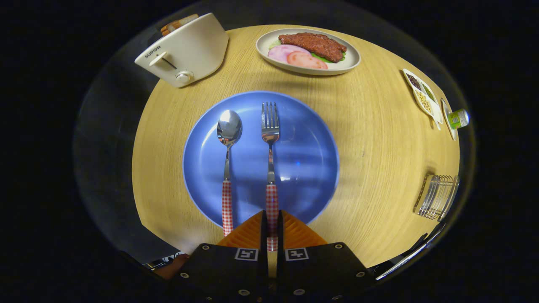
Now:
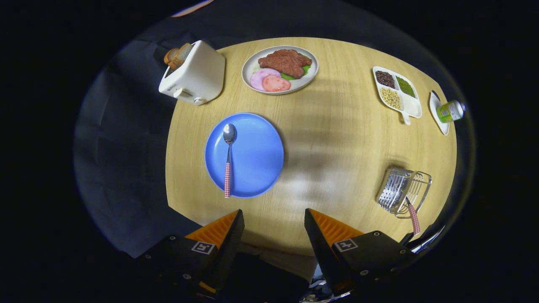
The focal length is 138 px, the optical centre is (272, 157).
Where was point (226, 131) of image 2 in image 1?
[225, 120]
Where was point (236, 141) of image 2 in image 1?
[241, 138]
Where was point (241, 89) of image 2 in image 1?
[250, 66]
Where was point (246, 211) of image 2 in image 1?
hidden
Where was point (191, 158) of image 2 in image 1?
[163, 166]
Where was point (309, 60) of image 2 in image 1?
[344, 47]
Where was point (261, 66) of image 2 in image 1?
[282, 42]
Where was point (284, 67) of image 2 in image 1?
[317, 47]
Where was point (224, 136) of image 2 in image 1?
[220, 130]
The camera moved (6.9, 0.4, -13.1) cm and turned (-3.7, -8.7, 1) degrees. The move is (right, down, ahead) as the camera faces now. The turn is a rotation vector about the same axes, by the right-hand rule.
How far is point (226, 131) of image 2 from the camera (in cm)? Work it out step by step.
Match in image 1: (225, 120)
Lens distortion: too large to triangulate
Estimated depth ≈ 30.1 cm
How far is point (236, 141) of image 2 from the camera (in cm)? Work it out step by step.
Match in image 1: (241, 138)
Lens distortion: small
With the camera's turn undone = (241, 138) rotated by (3.7, 8.7, -1) degrees = (262, 130)
Parallax in x = 262 − 236 = 26 px
Pixels from centre = 262 − 272 = -10 px
Depth = (focal length × move right − pixels from centre × move ahead) ÷ parallax = (138 × 6.9 − (-10) × (-13.1)) ÷ 26 = (952.2 − 131) ÷ 26 = 821.2 ÷ 26 = 31.6 cm
